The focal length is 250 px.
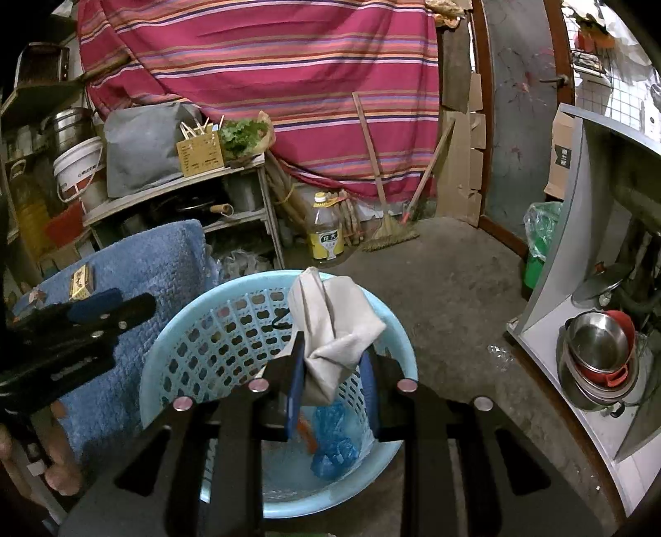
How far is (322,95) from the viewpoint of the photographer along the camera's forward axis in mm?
1006

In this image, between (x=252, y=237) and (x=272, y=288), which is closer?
(x=272, y=288)

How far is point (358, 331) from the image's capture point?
0.349 ft

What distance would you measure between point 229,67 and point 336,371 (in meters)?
1.233

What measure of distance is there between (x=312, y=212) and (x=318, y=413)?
2.924 ft

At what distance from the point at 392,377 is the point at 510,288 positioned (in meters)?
1.146

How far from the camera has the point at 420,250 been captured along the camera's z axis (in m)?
1.217

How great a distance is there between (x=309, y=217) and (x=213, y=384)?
0.932 m

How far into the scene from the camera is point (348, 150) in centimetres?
118.1

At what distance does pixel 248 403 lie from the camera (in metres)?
0.064

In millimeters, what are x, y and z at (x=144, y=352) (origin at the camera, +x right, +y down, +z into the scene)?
(-202, 88, 210)

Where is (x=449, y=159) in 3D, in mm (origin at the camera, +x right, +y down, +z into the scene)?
(704, -668, 1297)

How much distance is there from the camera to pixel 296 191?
112.2 centimetres

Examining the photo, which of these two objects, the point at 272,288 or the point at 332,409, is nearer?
the point at 272,288

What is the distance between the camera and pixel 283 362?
9.0cm

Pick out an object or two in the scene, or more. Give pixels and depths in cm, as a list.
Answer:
- crumpled white cloth pouch (331, 326): 11.2 cm
- basket (174, 335): 22.4 cm

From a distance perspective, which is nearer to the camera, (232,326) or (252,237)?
(232,326)

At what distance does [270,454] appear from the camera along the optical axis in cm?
28.4
